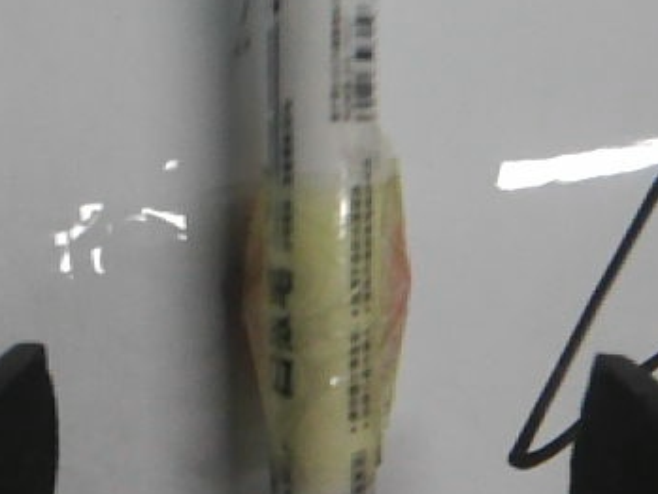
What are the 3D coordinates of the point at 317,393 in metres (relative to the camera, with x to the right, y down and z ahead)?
(-0.002, 0.021, 0.138)

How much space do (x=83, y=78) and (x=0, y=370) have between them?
52 mm

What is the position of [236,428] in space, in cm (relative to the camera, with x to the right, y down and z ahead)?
(-1.6, 3.0, 16.1)

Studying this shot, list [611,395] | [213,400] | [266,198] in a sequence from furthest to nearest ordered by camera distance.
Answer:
[213,400], [266,198], [611,395]

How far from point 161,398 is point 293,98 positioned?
0.06 m

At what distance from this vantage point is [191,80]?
0.478 feet

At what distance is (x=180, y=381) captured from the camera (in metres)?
0.15

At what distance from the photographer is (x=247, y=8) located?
147 mm

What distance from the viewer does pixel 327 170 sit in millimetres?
131

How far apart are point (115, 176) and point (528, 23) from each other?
0.08 metres

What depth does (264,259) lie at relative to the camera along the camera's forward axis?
13.8 cm

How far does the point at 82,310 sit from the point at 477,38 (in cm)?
8.4

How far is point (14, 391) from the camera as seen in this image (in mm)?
99

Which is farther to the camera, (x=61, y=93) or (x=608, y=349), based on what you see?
(x=608, y=349)

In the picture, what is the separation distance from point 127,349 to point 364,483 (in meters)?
0.04

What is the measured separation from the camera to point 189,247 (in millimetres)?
151

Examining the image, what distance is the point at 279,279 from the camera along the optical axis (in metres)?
0.14

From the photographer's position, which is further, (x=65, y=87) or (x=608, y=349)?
(x=608, y=349)

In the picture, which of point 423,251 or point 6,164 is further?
point 423,251

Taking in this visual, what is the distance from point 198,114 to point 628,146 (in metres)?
0.09

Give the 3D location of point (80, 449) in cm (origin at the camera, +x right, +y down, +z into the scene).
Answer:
(-3.9, 3.1, 15.0)

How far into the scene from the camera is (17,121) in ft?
0.45

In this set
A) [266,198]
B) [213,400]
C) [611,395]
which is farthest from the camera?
[213,400]
